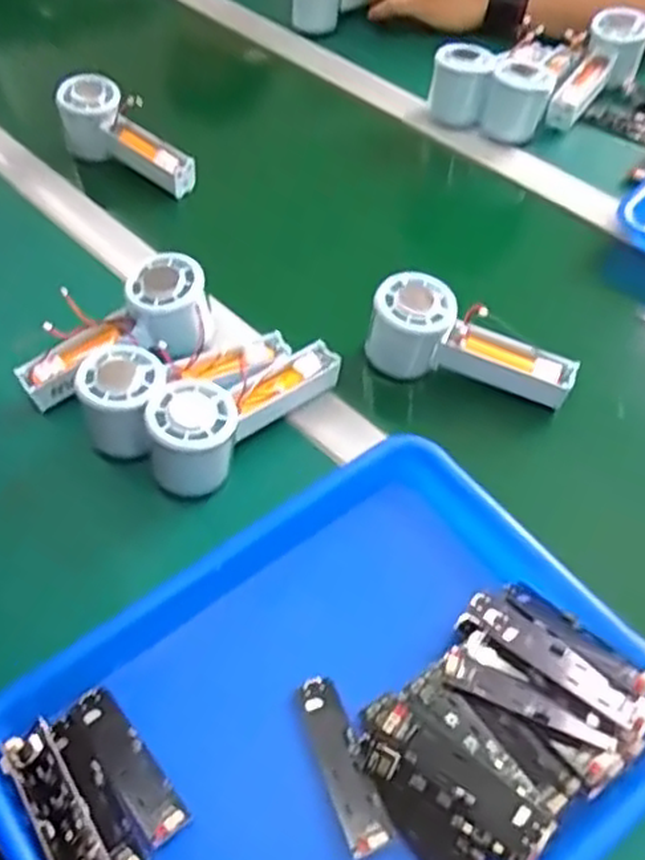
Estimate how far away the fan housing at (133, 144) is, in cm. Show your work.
Opposite edges: (60, 82), (179, 199)
True span ≈ 15.8 cm
Apparent span = √((179 - 60)² + (199 - 82)²) = 167 px
Focal length ≈ 760 px
Depth = focal length · true span / apparent span = 760 · 15.8 / 167 = 71.9 cm
